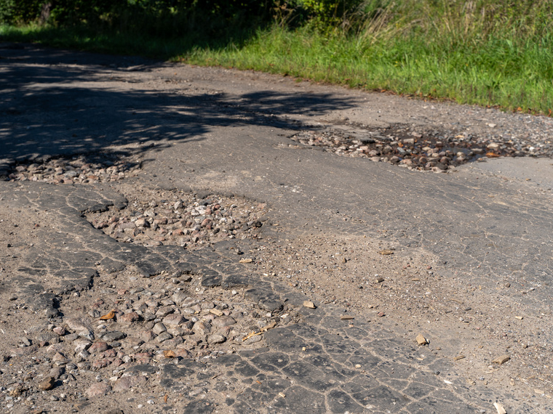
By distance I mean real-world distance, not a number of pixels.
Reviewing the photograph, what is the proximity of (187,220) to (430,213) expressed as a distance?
1.75 meters

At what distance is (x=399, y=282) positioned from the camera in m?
2.96

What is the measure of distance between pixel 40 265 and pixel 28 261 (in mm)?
110

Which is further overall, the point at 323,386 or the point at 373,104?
the point at 373,104

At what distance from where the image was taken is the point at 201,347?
241 centimetres

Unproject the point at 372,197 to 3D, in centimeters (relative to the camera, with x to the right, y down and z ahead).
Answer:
(74, -8, 403)

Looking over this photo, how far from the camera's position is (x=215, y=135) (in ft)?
17.5

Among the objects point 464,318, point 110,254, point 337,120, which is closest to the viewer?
point 464,318

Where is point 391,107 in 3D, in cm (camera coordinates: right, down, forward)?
(155, -134, 705)

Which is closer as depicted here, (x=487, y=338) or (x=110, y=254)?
(x=487, y=338)

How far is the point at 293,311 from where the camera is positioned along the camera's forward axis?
2.67m

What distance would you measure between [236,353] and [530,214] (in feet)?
8.63

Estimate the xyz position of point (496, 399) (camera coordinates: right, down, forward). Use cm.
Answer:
(88, 77, 209)

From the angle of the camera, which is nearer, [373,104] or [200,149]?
[200,149]

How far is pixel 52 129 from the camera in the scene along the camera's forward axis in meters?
5.43

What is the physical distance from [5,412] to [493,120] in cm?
614

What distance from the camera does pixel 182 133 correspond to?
539 cm

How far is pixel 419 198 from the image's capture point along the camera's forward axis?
4.06 meters

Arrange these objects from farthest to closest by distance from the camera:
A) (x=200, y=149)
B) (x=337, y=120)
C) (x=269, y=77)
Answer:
1. (x=269, y=77)
2. (x=337, y=120)
3. (x=200, y=149)

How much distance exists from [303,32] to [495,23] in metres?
3.69

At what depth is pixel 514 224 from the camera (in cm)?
367

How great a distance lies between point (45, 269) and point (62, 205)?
937 millimetres

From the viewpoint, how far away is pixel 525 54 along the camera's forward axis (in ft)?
26.3
